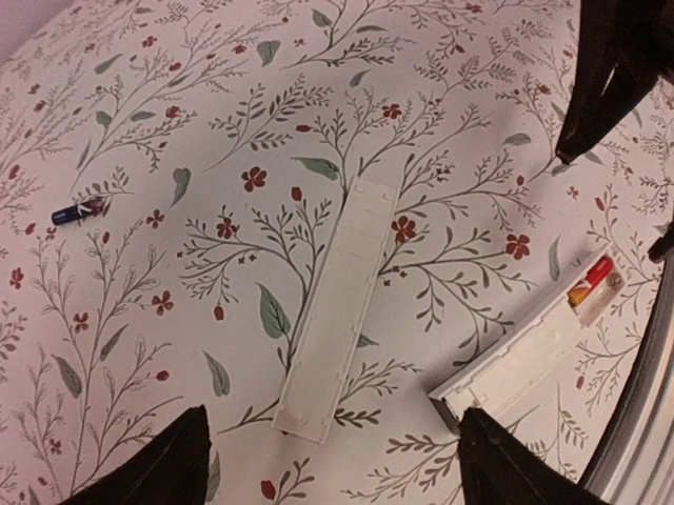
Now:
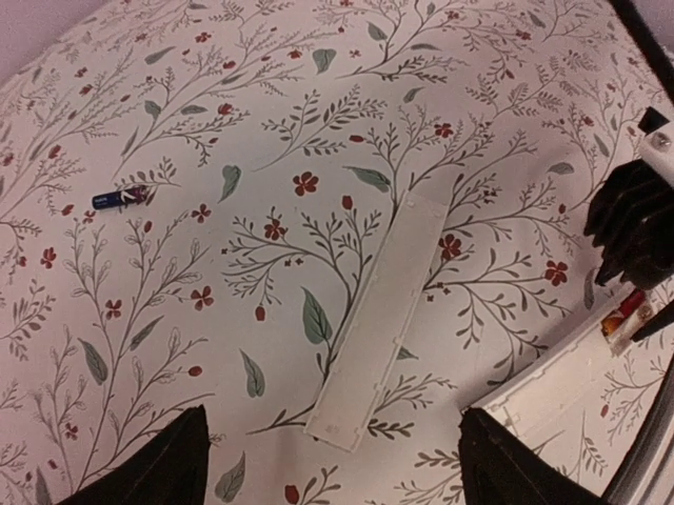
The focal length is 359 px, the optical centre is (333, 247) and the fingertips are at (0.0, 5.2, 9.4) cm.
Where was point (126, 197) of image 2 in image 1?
[83, 210]
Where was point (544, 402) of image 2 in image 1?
[513, 379]
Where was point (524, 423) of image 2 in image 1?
[493, 402]
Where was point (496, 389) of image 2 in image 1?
[462, 370]
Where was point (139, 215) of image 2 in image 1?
[97, 227]
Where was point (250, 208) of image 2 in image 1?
[201, 209]
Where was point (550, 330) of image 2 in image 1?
[515, 306]
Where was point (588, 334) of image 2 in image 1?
[553, 307]
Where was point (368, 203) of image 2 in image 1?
[317, 192]
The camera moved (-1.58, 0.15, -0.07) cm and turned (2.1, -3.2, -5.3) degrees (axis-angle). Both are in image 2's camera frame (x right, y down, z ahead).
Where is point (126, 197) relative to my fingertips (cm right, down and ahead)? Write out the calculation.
Same point in image 1: (83, 210)
Lens distortion: too large to triangulate
Depth by eye ≈ 21.2 cm
Right of the camera ≈ -13.8 cm
Down from the camera ≈ -3.4 cm
Offset = (right, down, depth) − fingertips = (-13.8, -3.4, 21.2) − (0.0, 5.2, 9.4) = (-13.8, -8.6, 11.8) cm
Between the fingers? no
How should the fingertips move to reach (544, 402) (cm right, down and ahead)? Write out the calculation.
Same point in image 1: (513, 379)
Lens distortion: too large to triangulate
Depth by eye ≈ 14.7 cm
Right of the camera ≈ 10.5 cm
Down from the camera ≈ 7.8 cm
Offset = (right, down, depth) − fingertips = (10.5, 7.8, 14.7) − (0.0, 5.2, 9.4) = (10.5, 2.6, 5.3) cm
Between the fingers? no
